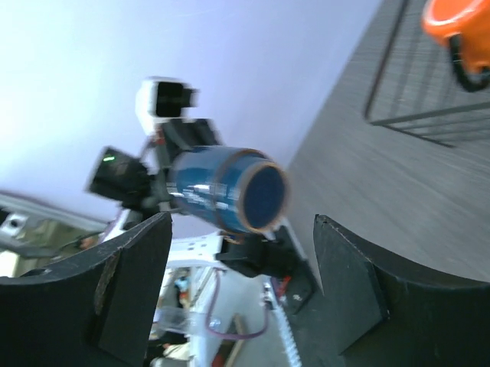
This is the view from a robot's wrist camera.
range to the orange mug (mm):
285
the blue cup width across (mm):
58
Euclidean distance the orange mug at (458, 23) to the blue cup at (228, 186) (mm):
281
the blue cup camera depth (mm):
194
